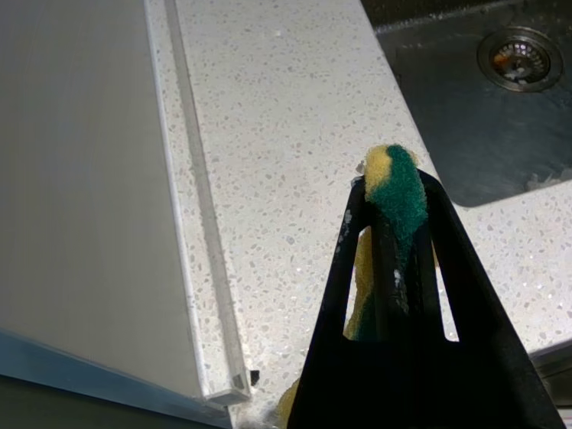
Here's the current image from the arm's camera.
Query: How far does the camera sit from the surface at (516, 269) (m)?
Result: It's 0.307 metres away.
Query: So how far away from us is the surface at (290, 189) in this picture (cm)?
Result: Estimated at 35.6 centimetres.
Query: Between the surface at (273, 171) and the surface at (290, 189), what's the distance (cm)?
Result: Roughly 1.9 centimetres in a straight line.
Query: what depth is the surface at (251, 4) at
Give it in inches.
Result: Looks like 17.5 inches.
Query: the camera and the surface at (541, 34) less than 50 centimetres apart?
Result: Nope
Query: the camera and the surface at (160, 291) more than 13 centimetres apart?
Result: Yep
